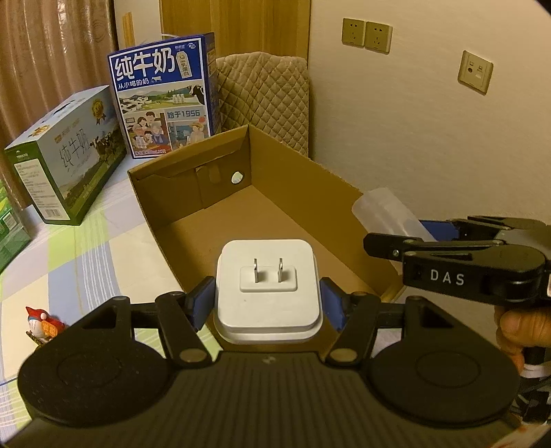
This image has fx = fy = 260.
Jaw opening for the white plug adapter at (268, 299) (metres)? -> 0.054 m
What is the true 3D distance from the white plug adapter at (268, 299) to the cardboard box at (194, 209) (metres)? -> 0.340 m
